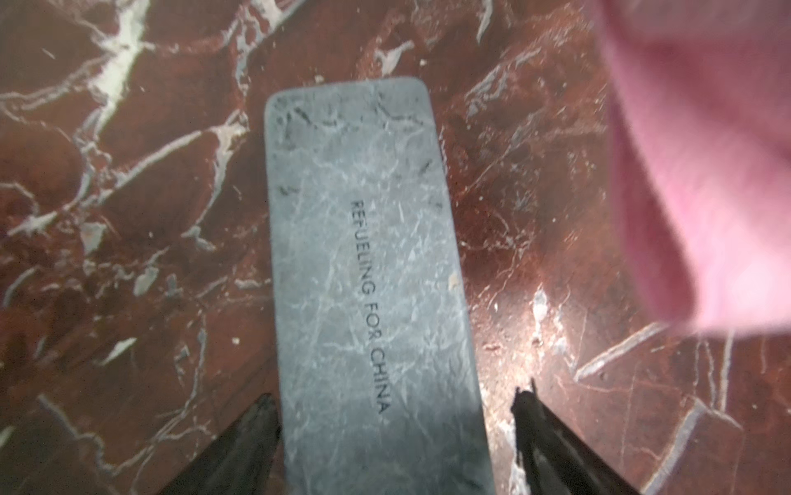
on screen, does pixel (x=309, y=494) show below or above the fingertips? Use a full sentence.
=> Pixel (x=309, y=494) appears below the fingertips in the picture.
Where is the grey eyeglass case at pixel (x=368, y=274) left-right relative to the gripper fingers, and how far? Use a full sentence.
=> Lining my fingers up with the grey eyeglass case takes a sideways move of 1 cm to the left.
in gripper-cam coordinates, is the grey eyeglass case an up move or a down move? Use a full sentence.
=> In image space, the end effector points at the grey eyeglass case after moving up.
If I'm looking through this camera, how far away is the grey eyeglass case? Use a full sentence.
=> The depth of the grey eyeglass case is 9 cm.
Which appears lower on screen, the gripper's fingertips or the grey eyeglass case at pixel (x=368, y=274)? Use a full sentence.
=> The gripper's fingertips are lower in the camera image.
